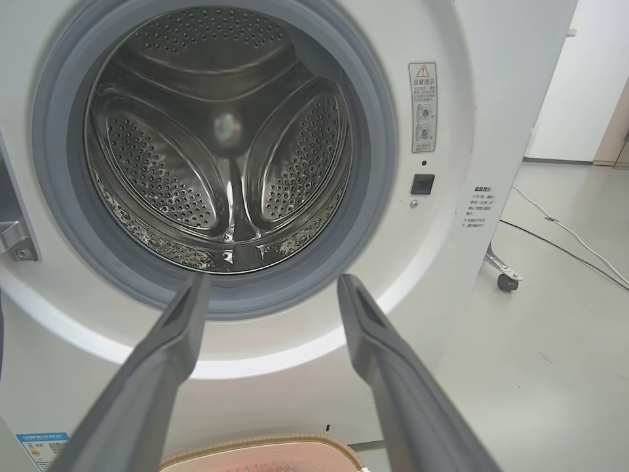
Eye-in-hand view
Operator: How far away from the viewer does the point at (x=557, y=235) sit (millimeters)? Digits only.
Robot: 1511
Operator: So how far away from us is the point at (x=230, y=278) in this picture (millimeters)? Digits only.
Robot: 375
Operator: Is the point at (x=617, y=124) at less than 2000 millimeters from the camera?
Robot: Nope.
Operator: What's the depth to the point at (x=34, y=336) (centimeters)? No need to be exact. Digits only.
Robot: 28
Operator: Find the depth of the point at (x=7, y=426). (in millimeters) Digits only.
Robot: 322
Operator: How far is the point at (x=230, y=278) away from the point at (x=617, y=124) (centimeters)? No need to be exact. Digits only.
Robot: 387
